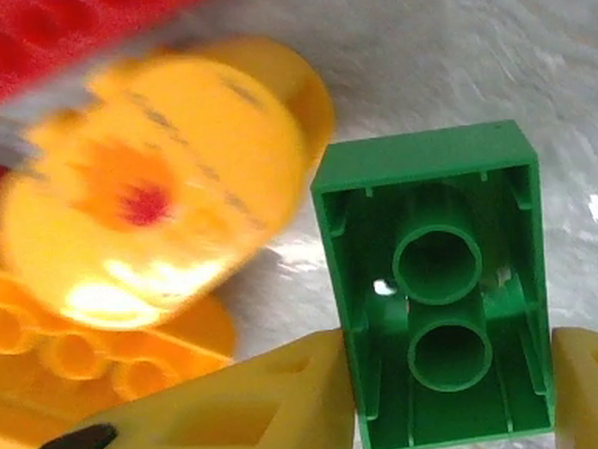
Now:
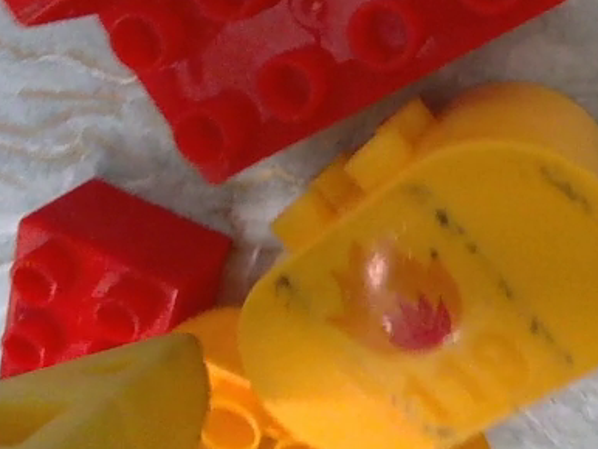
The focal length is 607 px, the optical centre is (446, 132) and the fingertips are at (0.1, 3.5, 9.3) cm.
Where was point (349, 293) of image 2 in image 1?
[84, 179]
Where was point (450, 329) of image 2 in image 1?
[167, 205]
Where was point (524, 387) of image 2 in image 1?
[229, 250]
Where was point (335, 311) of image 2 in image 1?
[72, 195]
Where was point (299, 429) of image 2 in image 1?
[50, 299]
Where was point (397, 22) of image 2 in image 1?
out of view
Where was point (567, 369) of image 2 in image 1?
[259, 232]
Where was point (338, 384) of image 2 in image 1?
[82, 259]
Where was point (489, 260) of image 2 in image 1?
[192, 149]
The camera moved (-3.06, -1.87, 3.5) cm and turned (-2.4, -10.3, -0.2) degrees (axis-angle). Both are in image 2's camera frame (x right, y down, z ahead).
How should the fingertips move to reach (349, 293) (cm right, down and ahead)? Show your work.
In image 1: (84, 179)
Lens distortion: small
Without the rotation = (84, 179) rotated by (2.4, 10.3, 0.2) degrees = (219, 150)
Parallax in y = 150 - 293 = -143 px
Pixels from centre = 150 - 132 = 18 px
Depth = (focal length * move down - pixels from centre * move ahead) / parallax = (607 * (-1.87) - 18 * 3.5) / (-143) = (-1135.09 - 63) / (-143) = -1198.09 / (-143) = 8.4 cm
Right of the camera = (x - centre x) * depth / focal length = (349 - 446) * 8.4 / 607 = -1.3 cm
Down from the camera = (y - centre y) * depth / focal length = (293 - 132) * 8.4 / 607 = 2.2 cm
From the fingertips = (right, down, depth) - fingertips = (-1.3, 2.2, 8.4) - (0.1, 3.5, 9.3) = (-1.4, -1.3, -0.9) cm
Between the fingers? maybe
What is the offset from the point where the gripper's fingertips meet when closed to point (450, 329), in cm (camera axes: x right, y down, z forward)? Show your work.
In image 1: (167, 205)
Lens distortion: small
Without the rotation = (167, 205) rotated by (2.4, 10.3, 0.2) degrees = (291, 175)
Parallax in x = 291 - 450 = -159 px
Pixels from centre = 291 - 446 = -155 px
Depth = (focal length * move right - pixels from centre * move ahead) / parallax = (607 * (-3.06) - (-155) * 3.5) / (-159) = (-1857.42 - (-542.5)) / (-159) = -1314.92 / (-159) = 8.3 cm
Right of the camera = (x - centre x) * depth / focal length = (450 - 446) * 8.3 / 607 = 0.1 cm
Down from the camera = (y - centre y) * depth / focal length = (329 - 132) * 8.3 / 607 = 2.7 cm
From the fingertips = (right, down, depth) - fingertips = (0.1, 2.7, 8.3) - (0.1, 3.5, 9.3) = (0.0, -0.8, -1.0) cm
Between the fingers? maybe
